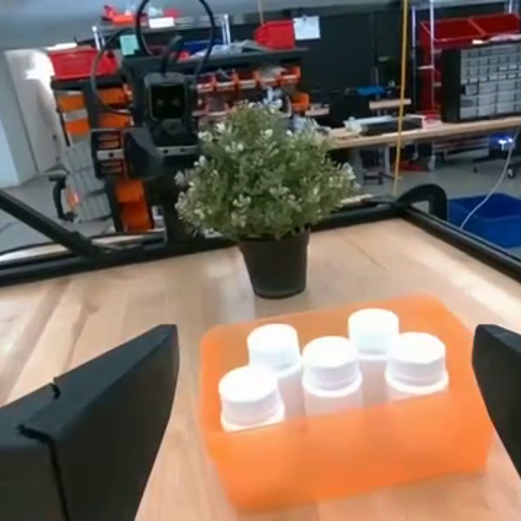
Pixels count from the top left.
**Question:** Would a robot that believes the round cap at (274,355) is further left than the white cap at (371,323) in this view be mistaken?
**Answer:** no

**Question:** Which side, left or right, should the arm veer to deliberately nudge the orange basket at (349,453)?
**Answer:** right

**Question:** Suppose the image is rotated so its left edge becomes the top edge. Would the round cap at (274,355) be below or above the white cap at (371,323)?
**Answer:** above

